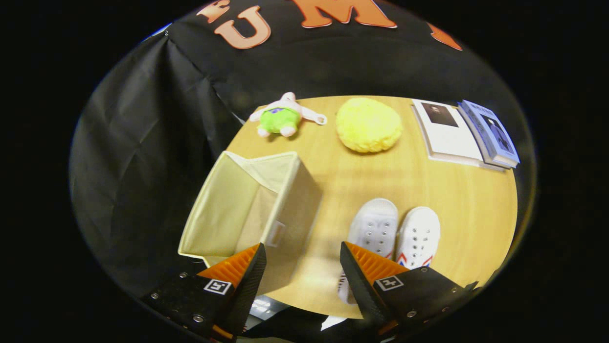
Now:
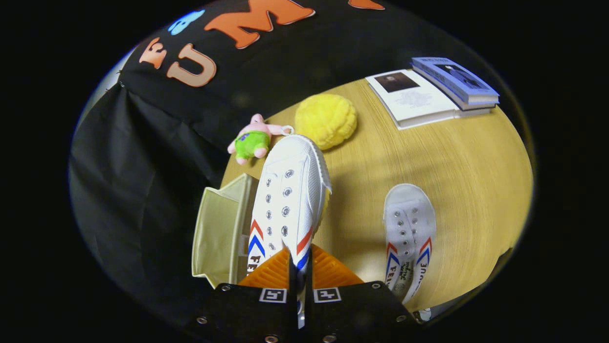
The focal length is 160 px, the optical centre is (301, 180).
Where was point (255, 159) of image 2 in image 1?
[275, 135]
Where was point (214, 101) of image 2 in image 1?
[249, 65]
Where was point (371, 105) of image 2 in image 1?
[409, 126]
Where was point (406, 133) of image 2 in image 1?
[434, 163]
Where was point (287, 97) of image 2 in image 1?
[327, 86]
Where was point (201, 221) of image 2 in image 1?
[207, 189]
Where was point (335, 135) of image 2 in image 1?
[378, 144]
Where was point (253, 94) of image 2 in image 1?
[294, 71]
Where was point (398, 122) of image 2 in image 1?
[432, 152]
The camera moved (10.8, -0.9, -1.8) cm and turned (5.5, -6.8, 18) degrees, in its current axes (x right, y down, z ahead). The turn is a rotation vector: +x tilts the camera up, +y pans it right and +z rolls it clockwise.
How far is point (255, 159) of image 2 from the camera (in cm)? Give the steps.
Match in image 1: (275, 135)
Lens distortion: too large to triangulate
Estimated depth ≈ 61.1 cm
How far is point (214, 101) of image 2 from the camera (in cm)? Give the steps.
Match in image 1: (249, 65)
Lens distortion: too large to triangulate
Estimated depth ≈ 71.0 cm
